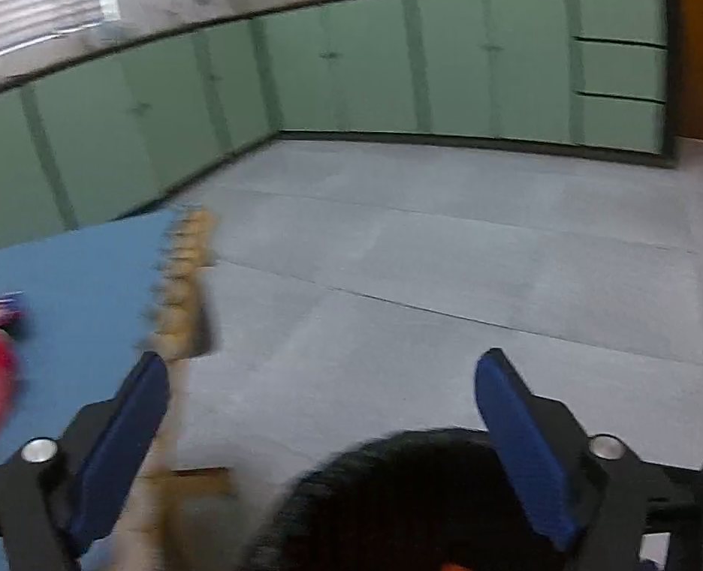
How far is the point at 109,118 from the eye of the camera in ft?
5.392

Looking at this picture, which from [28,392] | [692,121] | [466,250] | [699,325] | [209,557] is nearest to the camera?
[28,392]

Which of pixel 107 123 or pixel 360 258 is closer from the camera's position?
pixel 360 258

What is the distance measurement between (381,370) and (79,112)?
60.41 inches

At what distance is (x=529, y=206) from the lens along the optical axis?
58.26 inches

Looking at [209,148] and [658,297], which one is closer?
[658,297]

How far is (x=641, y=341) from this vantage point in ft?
2.928

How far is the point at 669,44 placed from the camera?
1.278 metres

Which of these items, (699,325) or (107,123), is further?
(107,123)

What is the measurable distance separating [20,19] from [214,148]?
1257 millimetres

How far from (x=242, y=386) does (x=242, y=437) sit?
0.145 metres

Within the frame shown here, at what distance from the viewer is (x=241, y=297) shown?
127.1 centimetres

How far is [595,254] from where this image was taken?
119.4 cm

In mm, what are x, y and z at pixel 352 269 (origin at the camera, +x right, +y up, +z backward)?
(3, 45, -1320)

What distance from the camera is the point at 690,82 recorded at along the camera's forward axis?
5.459ft

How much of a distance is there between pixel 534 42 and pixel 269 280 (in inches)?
55.23

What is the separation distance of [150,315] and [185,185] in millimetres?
1973

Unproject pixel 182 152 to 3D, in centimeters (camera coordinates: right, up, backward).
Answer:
(-80.2, 61.9, -201.6)

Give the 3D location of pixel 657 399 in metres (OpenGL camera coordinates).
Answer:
(0.613, -0.247, -0.760)

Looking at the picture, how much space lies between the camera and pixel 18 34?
1.536m

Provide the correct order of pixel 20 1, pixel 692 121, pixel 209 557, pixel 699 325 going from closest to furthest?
pixel 209 557
pixel 699 325
pixel 20 1
pixel 692 121

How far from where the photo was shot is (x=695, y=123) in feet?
5.758

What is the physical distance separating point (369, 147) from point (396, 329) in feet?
4.565
